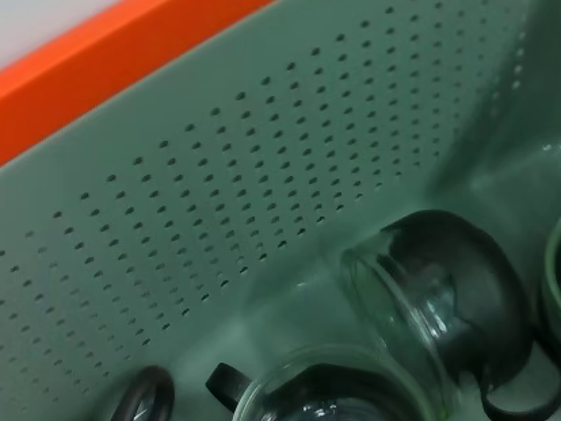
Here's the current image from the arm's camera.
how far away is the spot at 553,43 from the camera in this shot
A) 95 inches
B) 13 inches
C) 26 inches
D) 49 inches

B

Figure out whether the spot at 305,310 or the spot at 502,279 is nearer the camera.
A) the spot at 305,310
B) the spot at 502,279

B

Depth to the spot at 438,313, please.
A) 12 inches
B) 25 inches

A

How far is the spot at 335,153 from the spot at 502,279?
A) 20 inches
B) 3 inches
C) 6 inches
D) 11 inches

B

